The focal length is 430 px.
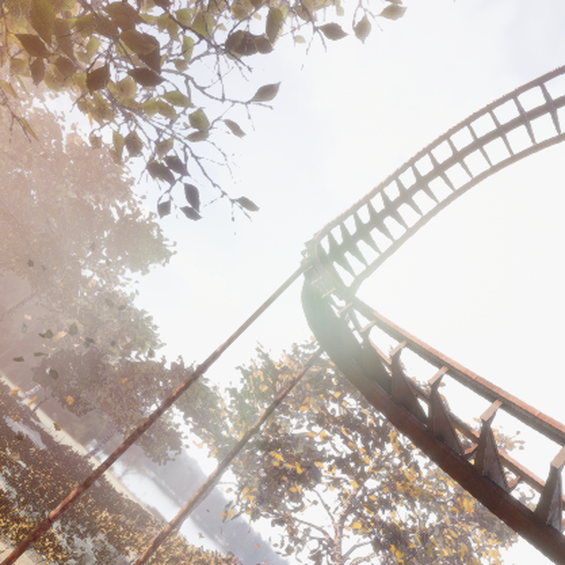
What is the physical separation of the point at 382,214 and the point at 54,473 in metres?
32.9

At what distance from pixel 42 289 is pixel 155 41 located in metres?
57.0

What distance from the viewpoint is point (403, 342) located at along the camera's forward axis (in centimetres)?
726

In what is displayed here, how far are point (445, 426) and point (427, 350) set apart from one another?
1260mm

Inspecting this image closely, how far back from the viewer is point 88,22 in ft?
23.9

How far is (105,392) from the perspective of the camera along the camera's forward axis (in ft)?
215

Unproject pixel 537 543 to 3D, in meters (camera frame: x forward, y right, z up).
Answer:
(5.31, 3.18, -3.26)

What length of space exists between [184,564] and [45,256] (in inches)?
1483

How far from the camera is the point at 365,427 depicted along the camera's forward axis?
3525 centimetres

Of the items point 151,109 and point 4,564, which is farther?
point 151,109

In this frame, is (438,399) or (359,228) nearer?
(438,399)

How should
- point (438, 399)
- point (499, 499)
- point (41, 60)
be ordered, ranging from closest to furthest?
point (499, 499), point (438, 399), point (41, 60)

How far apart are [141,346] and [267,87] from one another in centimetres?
6469

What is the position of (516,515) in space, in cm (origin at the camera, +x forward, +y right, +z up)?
(554, 305, -303)

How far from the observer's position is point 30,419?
4850cm

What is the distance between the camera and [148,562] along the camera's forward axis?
34.7 metres

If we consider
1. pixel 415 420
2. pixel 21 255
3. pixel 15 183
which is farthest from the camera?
pixel 15 183

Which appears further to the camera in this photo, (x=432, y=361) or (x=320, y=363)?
(x=320, y=363)

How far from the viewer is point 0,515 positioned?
18.3 m

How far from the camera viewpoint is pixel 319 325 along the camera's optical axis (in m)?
10.7

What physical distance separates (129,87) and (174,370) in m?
58.4

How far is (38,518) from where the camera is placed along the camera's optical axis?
22.3 meters

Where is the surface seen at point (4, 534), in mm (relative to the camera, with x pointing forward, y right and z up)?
(17576, -11052, -10077)
